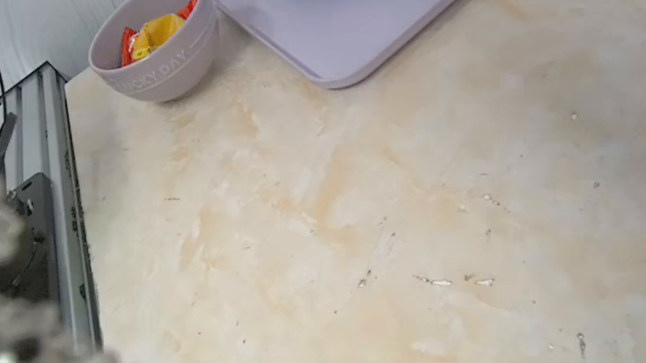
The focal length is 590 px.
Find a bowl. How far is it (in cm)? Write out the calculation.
Location: (171, 71)
Edges: (108, 83), (213, 4)
Apparent size = √((213 - 108)² + (83 - 4)²) = 131 px
Physical size ≈ 10.2 cm
Depth = focal length · physical size / apparent size = 590 · 10.2 / 131 = 45.9 cm
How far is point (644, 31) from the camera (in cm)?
32.7
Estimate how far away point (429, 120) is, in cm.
36.0
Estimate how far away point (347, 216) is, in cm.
34.4
